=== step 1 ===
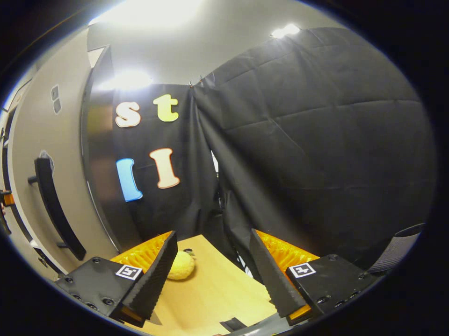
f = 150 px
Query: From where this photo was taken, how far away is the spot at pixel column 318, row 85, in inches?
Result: Close to 17.3 inches.
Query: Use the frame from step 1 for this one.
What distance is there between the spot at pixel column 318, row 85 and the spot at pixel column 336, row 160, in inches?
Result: Somewhere around 13.9 inches.
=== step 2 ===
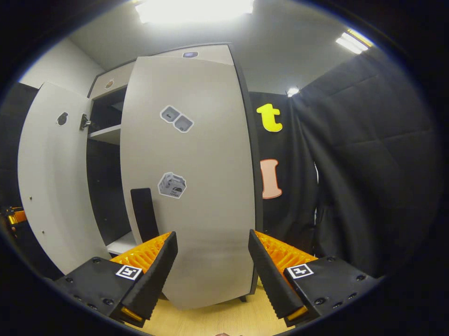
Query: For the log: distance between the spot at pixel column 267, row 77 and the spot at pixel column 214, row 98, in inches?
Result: That's roughly 51.6 inches.
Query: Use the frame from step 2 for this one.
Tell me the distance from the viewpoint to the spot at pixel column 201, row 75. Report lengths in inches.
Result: It's 11.9 inches away.
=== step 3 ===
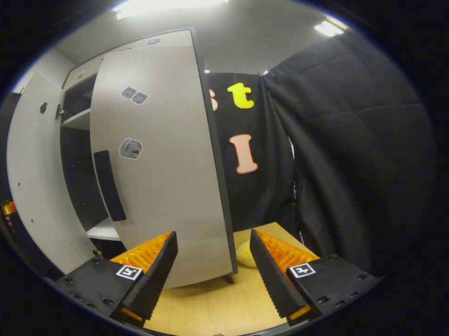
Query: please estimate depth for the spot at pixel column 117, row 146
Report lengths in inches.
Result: About 9.8 inches from the camera.
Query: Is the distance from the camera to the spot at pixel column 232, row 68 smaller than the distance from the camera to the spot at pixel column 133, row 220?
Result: no
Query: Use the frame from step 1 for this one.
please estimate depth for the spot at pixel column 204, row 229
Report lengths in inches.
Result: 42.4 inches or so.
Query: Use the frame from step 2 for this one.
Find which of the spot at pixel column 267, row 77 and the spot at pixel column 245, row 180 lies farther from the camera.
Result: The spot at pixel column 267, row 77 is deeper.
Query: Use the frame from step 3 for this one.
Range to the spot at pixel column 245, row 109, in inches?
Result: The spot at pixel column 245, row 109 sits about 41.6 inches away.
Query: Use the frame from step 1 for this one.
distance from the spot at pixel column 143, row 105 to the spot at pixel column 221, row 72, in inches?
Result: It's about 25.2 inches.
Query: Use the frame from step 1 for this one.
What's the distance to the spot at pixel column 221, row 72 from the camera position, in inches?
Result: Estimated at 34.3 inches.
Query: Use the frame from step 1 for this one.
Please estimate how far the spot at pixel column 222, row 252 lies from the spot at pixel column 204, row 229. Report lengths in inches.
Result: Roughly 10.0 inches in a straight line.
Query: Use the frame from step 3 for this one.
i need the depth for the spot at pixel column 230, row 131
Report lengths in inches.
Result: It's about 39.6 inches away.
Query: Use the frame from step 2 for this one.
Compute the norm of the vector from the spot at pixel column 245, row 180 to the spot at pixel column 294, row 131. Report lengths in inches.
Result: It comes to 40.2 inches.
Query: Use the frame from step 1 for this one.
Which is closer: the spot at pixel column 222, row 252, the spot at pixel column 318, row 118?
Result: The spot at pixel column 318, row 118 is in front.
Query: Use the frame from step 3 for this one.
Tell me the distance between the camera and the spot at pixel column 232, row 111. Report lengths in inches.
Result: It's roughly 40.2 inches from the lens.
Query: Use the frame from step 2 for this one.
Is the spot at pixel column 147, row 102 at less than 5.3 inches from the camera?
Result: no
